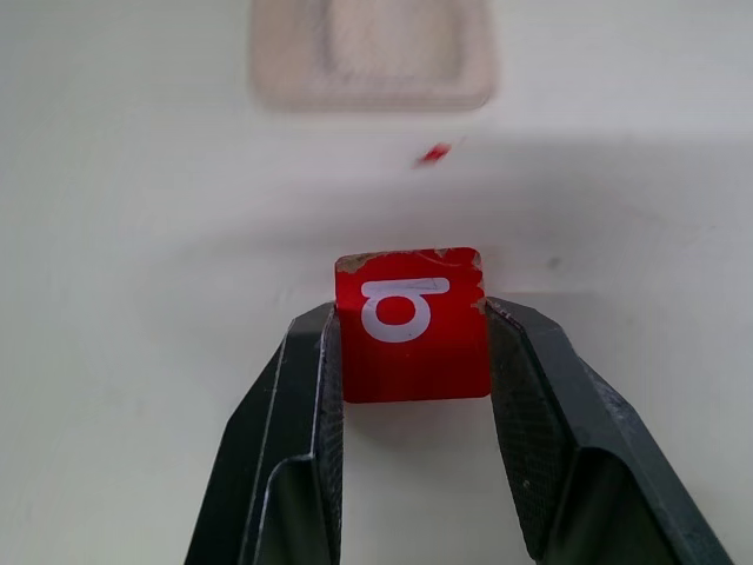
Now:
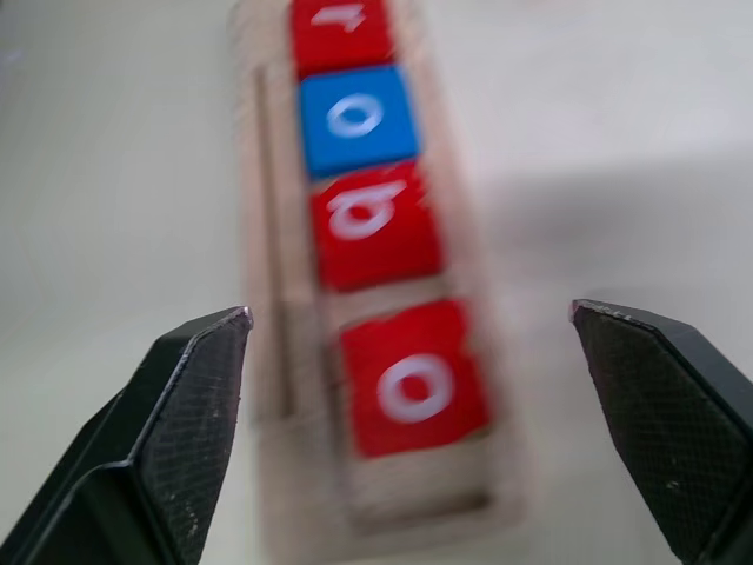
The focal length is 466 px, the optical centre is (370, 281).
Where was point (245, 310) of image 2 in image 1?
moved
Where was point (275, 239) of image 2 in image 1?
out of view
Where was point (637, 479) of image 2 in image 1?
on the gripper
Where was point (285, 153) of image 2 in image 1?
out of view
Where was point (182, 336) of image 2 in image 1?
on the gripper
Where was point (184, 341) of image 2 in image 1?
on the gripper
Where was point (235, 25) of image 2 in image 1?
out of view
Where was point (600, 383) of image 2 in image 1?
on the gripper
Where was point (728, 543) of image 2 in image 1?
on the gripper
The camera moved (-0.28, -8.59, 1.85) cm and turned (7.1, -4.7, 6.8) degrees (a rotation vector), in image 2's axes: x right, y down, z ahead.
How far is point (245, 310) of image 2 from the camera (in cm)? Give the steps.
Match in image 1: it moved, so can't triangulate
Depth by eye ≈ 9.5 cm
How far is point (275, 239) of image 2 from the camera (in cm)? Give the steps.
Match in image 1: out of view, so can't triangulate
Depth by eye ≈ 12.4 cm
